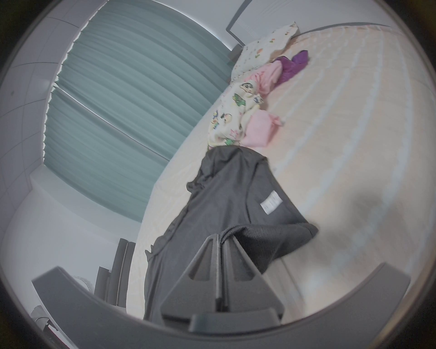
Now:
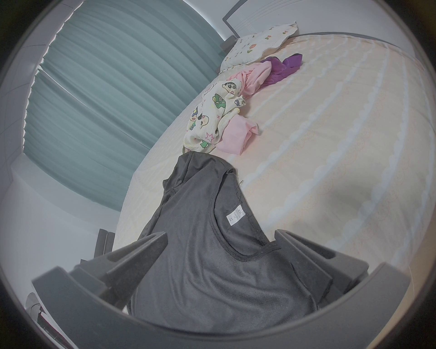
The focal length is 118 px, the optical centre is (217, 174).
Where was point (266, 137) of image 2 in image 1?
[289, 126]
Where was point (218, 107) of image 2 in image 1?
[239, 105]
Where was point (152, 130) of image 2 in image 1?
[170, 142]
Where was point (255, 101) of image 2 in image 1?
[272, 99]
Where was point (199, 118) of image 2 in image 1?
[221, 117]
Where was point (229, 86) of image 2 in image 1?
[246, 86]
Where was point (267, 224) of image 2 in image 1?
[306, 207]
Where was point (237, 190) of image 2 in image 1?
[270, 178]
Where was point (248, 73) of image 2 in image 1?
[261, 74]
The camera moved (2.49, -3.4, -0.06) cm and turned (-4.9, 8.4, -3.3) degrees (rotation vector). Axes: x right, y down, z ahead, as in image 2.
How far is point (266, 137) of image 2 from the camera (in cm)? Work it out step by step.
Match in image 1: (289, 126)
Lens distortion: too large to triangulate
Depth ≈ 22.1 cm
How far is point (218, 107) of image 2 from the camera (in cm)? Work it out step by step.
Match in image 1: (239, 105)
Lens distortion: too large to triangulate
Depth ≈ 25.8 cm
